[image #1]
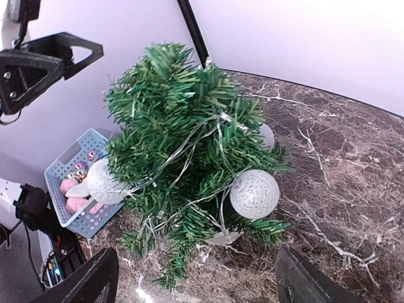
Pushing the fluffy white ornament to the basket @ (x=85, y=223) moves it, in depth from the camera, farther
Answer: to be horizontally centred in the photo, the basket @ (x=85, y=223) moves right.
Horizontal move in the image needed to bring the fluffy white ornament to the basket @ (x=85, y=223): left.
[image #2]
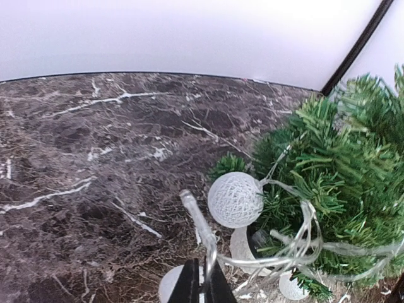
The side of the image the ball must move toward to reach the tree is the right.
